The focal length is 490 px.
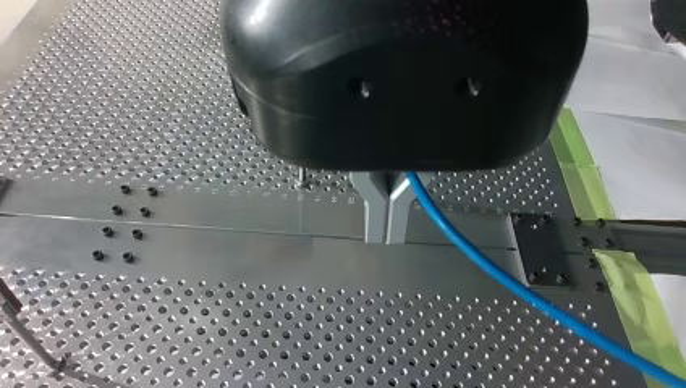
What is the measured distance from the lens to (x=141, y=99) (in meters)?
0.663

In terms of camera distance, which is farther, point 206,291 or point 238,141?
point 238,141

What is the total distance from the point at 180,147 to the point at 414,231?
30.7 cm

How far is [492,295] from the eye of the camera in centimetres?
51.5

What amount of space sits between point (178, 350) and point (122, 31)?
541 mm

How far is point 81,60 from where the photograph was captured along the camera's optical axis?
2.311 ft

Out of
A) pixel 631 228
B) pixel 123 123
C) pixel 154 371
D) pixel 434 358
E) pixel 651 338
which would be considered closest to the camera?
pixel 154 371

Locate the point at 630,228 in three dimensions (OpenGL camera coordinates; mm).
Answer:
(336, -23, -590)

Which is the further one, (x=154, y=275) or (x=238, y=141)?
(x=238, y=141)

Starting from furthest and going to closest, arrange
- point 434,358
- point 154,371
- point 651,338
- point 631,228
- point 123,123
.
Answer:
point 123,123 → point 631,228 → point 651,338 → point 434,358 → point 154,371

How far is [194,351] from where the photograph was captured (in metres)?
0.453

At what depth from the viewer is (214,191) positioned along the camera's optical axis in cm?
57.2

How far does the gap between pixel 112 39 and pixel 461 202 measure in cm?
57.1

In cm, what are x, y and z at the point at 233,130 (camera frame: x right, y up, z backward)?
(-14.9, 10.3, -64.1)

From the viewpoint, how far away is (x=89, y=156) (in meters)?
0.590

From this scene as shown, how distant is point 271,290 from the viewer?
1.627 feet

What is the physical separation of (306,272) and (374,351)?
4.28 inches

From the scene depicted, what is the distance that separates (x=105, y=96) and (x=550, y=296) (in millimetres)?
607

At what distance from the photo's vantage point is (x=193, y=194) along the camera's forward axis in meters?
0.566

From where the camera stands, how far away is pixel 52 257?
0.498 meters

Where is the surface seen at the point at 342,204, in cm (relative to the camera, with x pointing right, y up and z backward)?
(-0.7, 0.6, -57.6)

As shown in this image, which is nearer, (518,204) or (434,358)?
(434,358)

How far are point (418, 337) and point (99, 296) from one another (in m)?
0.310
